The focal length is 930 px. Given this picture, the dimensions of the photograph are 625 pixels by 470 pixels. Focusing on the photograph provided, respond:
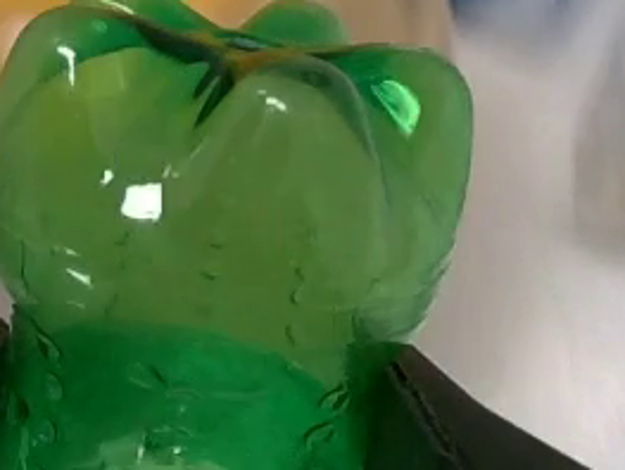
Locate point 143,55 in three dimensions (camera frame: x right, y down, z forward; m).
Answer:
(-0.020, -0.022, 0.110)

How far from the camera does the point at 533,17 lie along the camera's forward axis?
0.43 metres

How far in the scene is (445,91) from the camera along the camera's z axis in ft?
0.42

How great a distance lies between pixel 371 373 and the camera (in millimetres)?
127

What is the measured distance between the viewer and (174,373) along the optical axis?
113 millimetres

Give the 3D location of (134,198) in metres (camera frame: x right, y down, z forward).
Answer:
(-0.021, -0.004, 0.108)

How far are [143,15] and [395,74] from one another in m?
0.03

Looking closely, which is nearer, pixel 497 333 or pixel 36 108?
pixel 36 108

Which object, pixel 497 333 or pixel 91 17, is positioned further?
pixel 497 333

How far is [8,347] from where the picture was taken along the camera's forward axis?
12.9 centimetres

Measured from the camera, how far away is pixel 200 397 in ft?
0.37

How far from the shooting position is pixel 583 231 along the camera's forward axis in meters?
0.41

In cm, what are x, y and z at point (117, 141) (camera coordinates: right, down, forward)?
(-2.3, -1.1, 10.8)

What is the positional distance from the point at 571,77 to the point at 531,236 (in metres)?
0.08

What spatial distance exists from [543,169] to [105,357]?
34.3 cm

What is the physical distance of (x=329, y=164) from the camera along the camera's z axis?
110mm

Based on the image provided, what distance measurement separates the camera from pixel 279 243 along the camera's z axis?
11.1 cm

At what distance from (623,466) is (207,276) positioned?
310 mm

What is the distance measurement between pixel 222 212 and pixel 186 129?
1.1 centimetres

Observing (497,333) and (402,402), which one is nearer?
(402,402)

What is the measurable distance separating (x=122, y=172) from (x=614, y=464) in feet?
1.05
